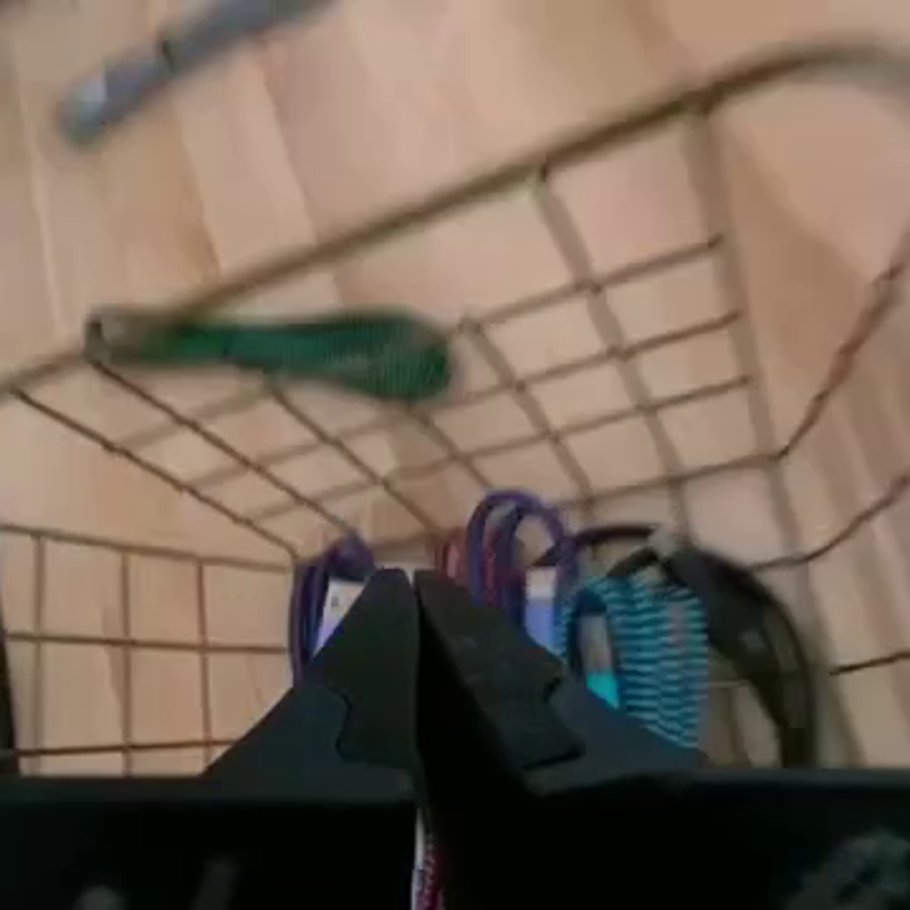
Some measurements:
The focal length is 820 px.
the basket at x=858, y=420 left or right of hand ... right
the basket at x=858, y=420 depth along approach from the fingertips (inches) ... 4.3
